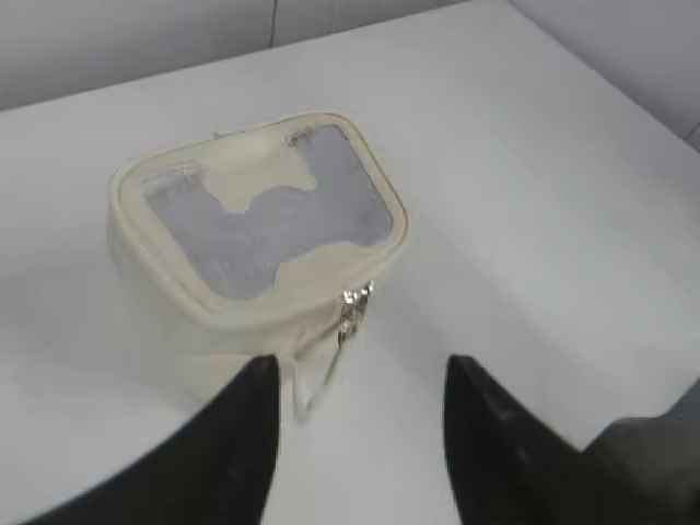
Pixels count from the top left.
From the camera, point (438, 181) is more distant than point (348, 168) by 0.218 meters.
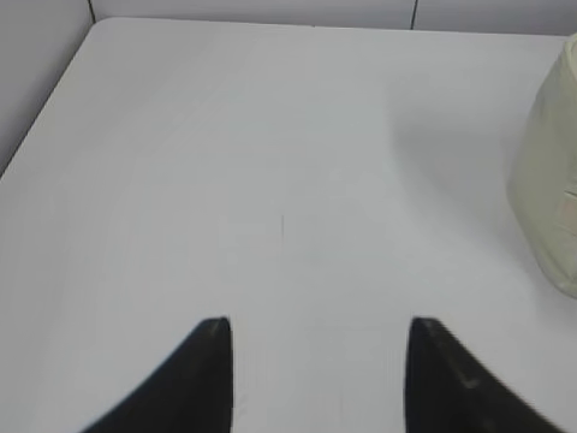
From the camera, point (518, 90) is more distant than point (519, 380) by 0.227 meters.
